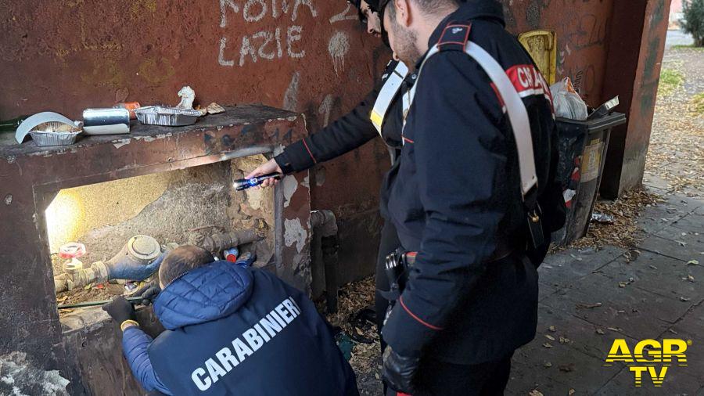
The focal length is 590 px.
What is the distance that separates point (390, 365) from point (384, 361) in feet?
0.17

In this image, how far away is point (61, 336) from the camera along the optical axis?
248 centimetres

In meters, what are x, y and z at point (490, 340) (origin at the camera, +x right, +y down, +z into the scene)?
(0.45, 0.46, 1.93)

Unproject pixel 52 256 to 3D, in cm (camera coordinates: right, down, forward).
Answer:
(-151, 29, 299)

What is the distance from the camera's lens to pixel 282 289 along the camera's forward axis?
2.30m

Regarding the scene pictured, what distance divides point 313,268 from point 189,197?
0.89m

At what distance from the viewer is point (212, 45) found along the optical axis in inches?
124

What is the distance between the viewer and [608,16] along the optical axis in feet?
20.0

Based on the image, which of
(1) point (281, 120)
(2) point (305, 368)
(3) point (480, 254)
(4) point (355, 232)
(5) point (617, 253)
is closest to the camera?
(3) point (480, 254)

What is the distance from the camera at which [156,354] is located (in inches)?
83.4

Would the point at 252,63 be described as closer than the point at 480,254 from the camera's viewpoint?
No

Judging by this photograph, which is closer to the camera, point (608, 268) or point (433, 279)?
point (433, 279)

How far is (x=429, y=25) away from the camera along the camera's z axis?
1877 millimetres

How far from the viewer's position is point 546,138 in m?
1.94

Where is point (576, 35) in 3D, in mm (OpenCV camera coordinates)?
(2194, -1589, 5820)

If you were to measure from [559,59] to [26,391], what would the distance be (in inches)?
203

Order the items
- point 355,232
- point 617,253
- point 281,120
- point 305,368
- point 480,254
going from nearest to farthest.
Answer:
1. point 480,254
2. point 305,368
3. point 281,120
4. point 355,232
5. point 617,253

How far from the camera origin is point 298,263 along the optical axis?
3420mm

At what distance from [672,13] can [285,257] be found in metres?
30.5

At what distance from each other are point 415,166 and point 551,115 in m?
0.55

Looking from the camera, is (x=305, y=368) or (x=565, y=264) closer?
(x=305, y=368)

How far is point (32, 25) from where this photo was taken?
99.9 inches

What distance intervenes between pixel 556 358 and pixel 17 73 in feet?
10.7
